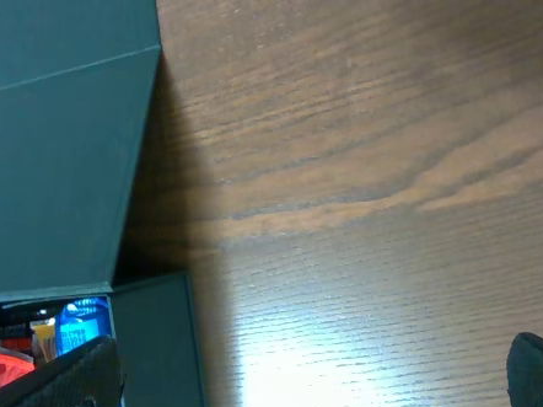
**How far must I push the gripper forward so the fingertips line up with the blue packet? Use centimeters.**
10.7

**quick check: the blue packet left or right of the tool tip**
left

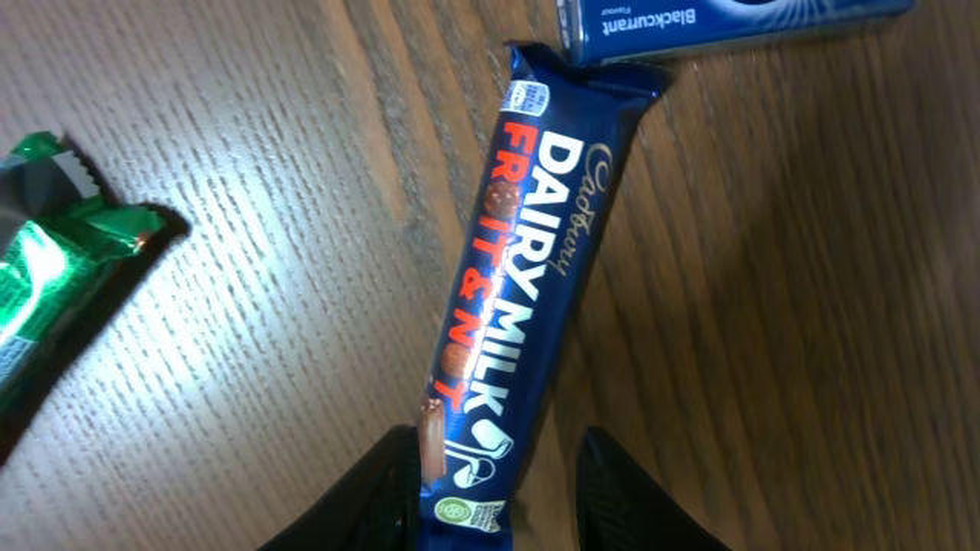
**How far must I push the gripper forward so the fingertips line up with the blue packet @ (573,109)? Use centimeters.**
5.6

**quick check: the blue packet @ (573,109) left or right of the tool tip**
right

